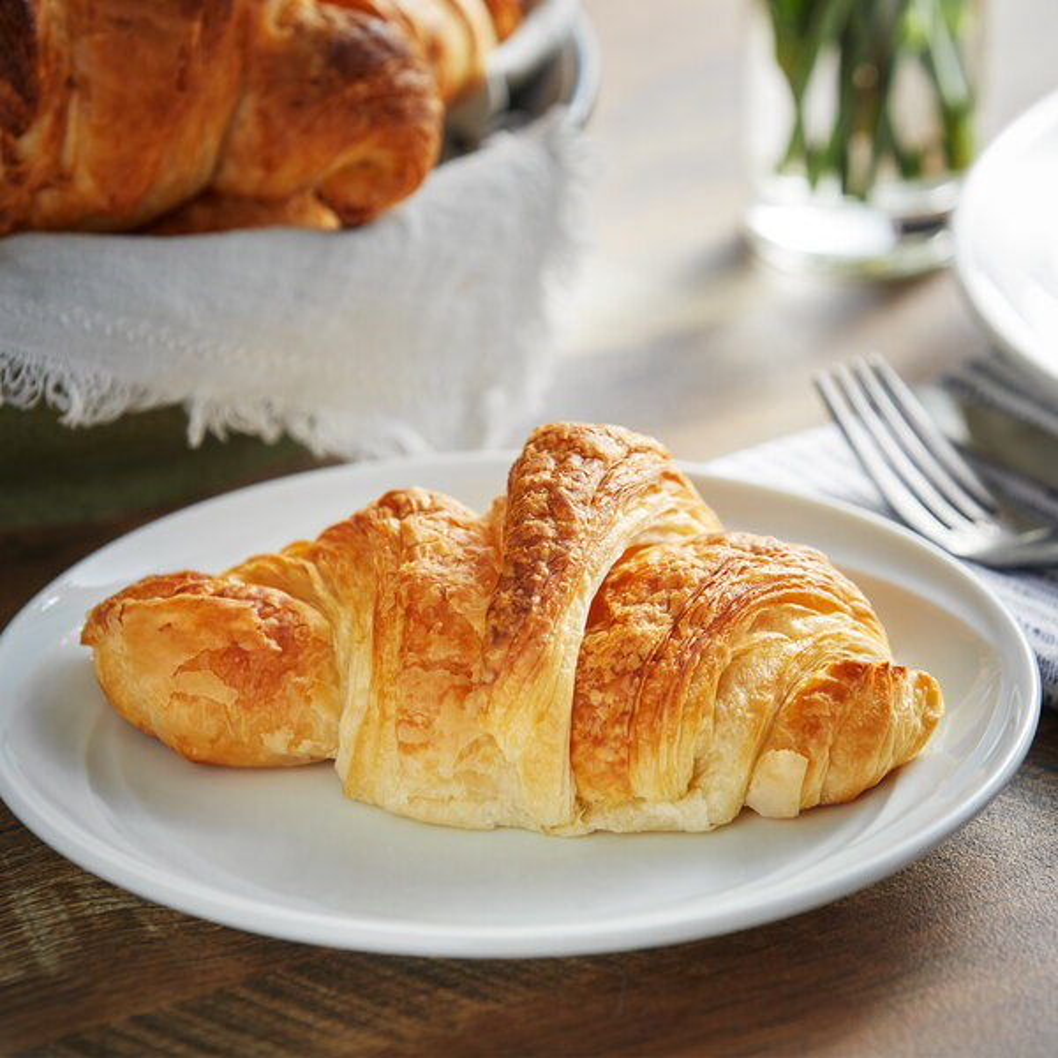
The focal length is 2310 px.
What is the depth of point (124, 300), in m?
0.49
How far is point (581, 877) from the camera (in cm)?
39.4
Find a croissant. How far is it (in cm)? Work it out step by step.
Position in the image: (533, 656)
Endpoints: (89, 642), (935, 685)
Size in pixels = √((935 − 89)² + (685 − 642)²) = 847 px
Actual size ≈ 15.0 cm
Depth = focal length × actual size ÷ size in pixels = 2310 × 15.0 ÷ 847 = 40.9 cm
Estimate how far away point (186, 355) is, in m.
0.50
